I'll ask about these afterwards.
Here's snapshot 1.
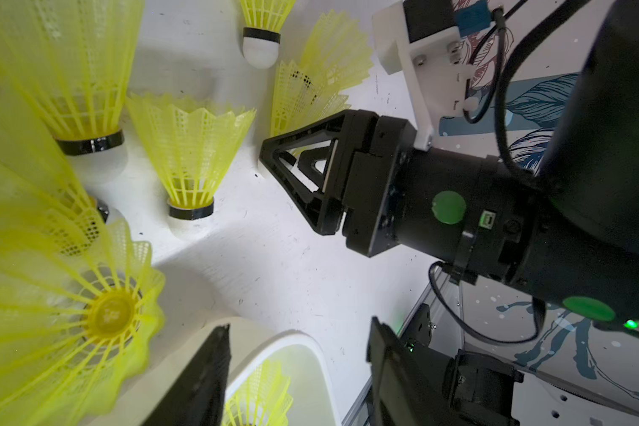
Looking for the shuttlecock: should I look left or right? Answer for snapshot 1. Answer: left
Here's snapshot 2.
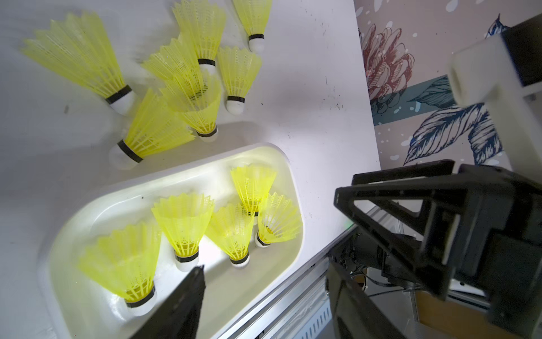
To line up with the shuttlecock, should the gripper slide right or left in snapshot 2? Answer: left
